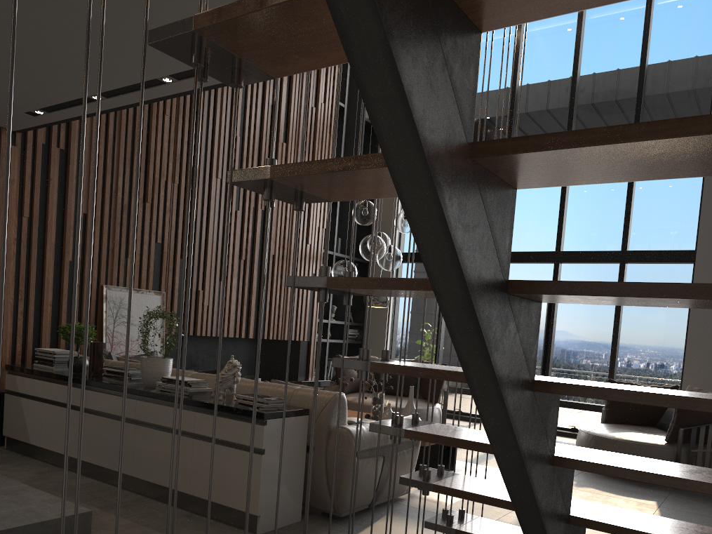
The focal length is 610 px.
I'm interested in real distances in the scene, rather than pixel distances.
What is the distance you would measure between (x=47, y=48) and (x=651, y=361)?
7347 mm

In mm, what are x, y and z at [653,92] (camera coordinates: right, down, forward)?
(3832, -2214, 8380)

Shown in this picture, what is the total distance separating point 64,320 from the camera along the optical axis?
5643 millimetres

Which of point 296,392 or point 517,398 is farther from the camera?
point 296,392

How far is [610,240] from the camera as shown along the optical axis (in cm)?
838

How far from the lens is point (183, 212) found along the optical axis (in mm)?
6869

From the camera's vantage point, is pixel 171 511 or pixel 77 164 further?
pixel 77 164

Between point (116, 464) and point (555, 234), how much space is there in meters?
6.75

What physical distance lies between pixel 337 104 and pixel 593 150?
846mm

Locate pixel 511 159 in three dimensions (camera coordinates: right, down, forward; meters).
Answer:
(0.28, -0.19, 1.15)

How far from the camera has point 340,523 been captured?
11.8 feet

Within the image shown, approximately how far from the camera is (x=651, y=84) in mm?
8413

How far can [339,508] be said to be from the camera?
3.58 m

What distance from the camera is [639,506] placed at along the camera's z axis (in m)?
4.59

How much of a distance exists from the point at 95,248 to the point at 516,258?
5666mm

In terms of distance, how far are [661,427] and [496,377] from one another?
5930mm

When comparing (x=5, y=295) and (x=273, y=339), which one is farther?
(x=273, y=339)

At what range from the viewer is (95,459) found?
4181 millimetres

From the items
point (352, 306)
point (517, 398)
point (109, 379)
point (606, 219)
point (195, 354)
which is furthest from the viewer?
point (352, 306)

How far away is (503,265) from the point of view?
4.28 ft

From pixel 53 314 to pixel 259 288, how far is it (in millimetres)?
2722

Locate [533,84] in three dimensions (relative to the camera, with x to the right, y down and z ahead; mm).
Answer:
(2540, -2569, 9325)

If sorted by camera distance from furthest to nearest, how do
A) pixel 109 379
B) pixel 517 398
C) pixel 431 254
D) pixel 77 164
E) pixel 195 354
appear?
pixel 195 354 > pixel 77 164 > pixel 109 379 > pixel 517 398 > pixel 431 254
